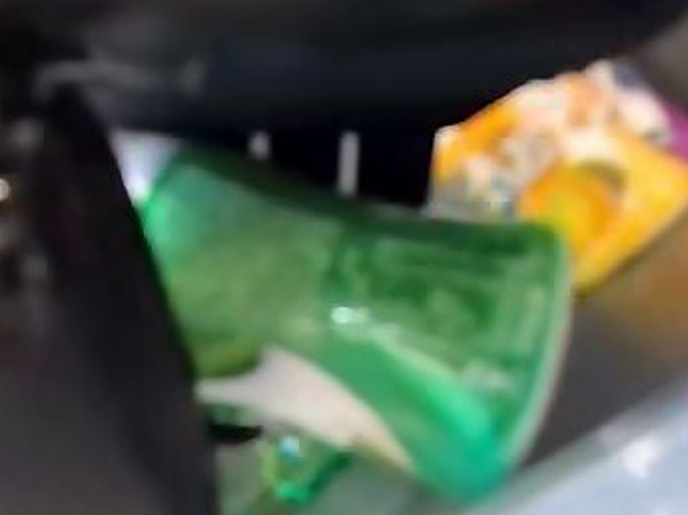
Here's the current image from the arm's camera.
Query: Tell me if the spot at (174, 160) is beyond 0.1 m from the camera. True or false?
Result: false
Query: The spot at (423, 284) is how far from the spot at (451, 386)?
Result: 0.014 m
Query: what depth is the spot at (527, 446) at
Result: 0.088 m
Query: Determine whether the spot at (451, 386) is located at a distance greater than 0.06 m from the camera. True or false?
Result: true
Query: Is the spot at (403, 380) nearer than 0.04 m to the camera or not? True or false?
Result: false
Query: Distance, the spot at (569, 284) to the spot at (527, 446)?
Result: 0.024 m
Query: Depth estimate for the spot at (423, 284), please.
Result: 0.079 m
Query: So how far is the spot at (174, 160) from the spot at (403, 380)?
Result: 0.042 m
